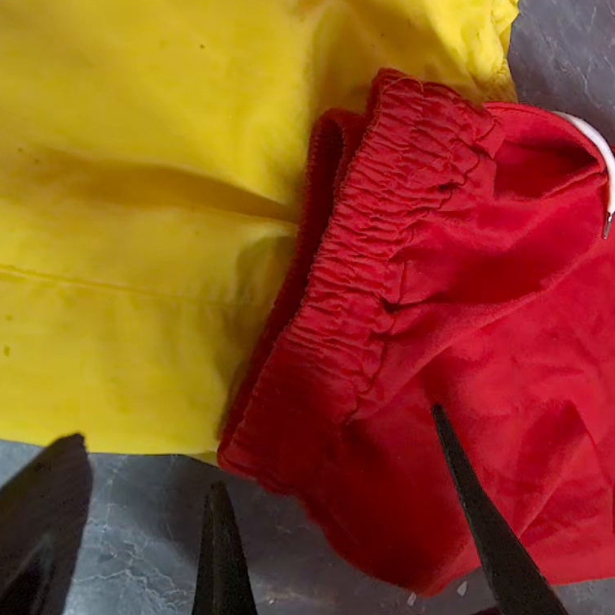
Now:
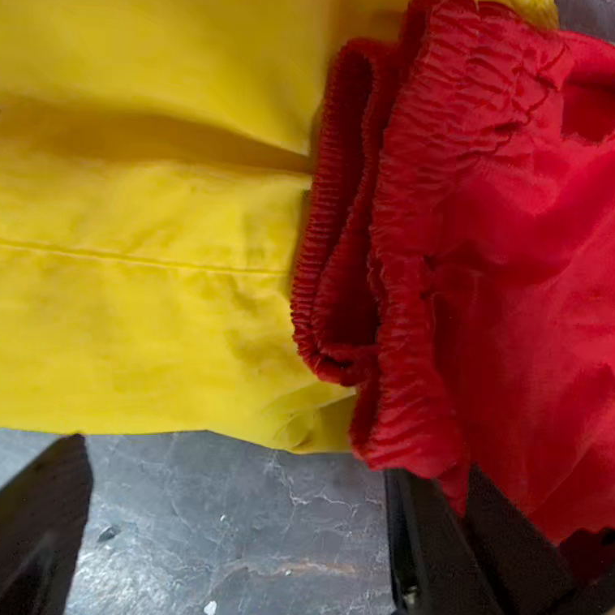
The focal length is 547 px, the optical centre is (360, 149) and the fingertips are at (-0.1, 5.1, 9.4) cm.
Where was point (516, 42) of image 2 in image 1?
[453, 117]
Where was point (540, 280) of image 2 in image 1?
[501, 321]
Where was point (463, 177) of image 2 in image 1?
[417, 228]
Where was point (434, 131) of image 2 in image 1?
[384, 187]
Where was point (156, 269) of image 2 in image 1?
[161, 302]
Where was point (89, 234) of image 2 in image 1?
[107, 270]
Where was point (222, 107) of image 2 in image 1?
[222, 163]
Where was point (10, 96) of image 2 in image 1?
[47, 149]
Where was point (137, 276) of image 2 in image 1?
[144, 308]
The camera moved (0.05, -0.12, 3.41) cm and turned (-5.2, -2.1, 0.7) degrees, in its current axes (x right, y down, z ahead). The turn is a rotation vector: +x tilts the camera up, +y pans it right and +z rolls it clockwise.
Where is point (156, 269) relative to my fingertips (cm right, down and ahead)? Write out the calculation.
In image 1: (161, 302)
Lens distortion: small
With the camera's turn undone = (161, 302) rotated by (5.2, 2.1, -0.7) degrees = (189, 250)
Parallax in x = 189 - 156 = 33 px
Pixels from centre = 189 - 360 = -171 px
Depth = (focal length × move right - pixels from centre × move ahead) / parallax = (547 × 0.05 - (-171) × 3.41) / 33 = (27.35 - (-583.11)) / 33 = 610.46 / 33 = 18.5 cm
Right of the camera ≈ -6.9 cm
Down from the camera ≈ 3.8 cm
From the fingertips = (right, down, depth) - fingertips = (-6.9, 3.8, 18.5) - (-0.1, 5.1, 9.4) = (-6.8, -1.3, 9.1) cm
Would closing now pinch that exact spot? no
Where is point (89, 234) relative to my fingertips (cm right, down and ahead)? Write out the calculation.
In image 1: (107, 270)
Lens distortion: small
With the camera's turn undone = (107, 270) rotated by (5.2, 2.1, -0.7) degrees = (136, 220)
Parallax in x = 136 - 89 = 47 px
Pixels from centre = 136 - 360 = -224 px
Depth = (focal length × move right - pixels from centre × move ahead) / parallax = (547 × 0.05 - (-224) × 3.41) / 47 = (27.35 - (-763.84)) / 47 = 791.19 / 47 = 16.8 cm
Right of the camera ≈ -8.3 cm
Down from the camera ≈ 2.4 cm
From the fingertips = (right, down, depth) - fingertips = (-8.3, 2.4, 16.8) - (-0.1, 5.1, 9.4) = (-8.2, -2.7, 7.4) cm
Would closing now pinch that exact spot? no
